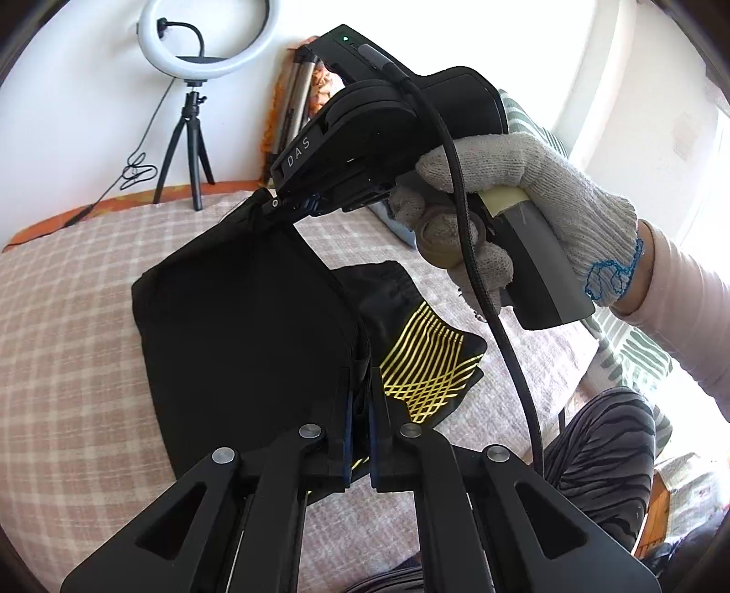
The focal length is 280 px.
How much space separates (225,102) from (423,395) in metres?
0.557

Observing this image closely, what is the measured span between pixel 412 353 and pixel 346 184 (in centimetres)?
17.3

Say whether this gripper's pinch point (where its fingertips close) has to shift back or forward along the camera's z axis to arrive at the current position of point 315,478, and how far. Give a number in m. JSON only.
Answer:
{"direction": "back", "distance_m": 0.067}

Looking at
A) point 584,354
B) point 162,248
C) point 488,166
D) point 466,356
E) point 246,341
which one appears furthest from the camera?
point 584,354

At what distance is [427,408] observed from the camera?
0.752 ft

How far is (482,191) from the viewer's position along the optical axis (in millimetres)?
114

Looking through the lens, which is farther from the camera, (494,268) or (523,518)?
(494,268)

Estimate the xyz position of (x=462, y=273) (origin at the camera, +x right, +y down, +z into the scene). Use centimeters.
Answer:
(5.0, -1.4, 13.0)

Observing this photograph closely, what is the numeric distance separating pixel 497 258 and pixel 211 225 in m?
0.382

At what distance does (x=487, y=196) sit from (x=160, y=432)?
0.261 meters

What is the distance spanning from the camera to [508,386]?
295 mm

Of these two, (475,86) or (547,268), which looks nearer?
(475,86)

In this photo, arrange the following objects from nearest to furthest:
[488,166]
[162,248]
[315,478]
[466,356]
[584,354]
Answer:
[315,478], [488,166], [466,356], [162,248], [584,354]

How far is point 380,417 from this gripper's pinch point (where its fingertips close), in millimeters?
45

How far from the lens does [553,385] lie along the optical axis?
320mm

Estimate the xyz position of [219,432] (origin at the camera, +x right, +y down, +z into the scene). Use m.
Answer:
(-0.096, 0.089, 0.161)

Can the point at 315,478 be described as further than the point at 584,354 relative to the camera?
No

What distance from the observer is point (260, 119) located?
43.2cm

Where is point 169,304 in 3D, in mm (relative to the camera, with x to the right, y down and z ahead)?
(-171, 2, 211)

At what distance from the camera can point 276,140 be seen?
45.7 cm

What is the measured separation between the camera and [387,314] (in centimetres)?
29.4

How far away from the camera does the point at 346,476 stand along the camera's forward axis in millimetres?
64

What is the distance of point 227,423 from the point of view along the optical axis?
16.5 cm

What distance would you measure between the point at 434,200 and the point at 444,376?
17.9cm

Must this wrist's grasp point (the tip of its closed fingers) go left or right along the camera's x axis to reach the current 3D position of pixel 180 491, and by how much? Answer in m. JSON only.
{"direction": "left", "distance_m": 0.044}

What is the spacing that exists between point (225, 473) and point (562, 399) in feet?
1.357

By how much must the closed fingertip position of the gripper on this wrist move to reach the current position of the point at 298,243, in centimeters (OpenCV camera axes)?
(-4.1, -7.4, 5.3)
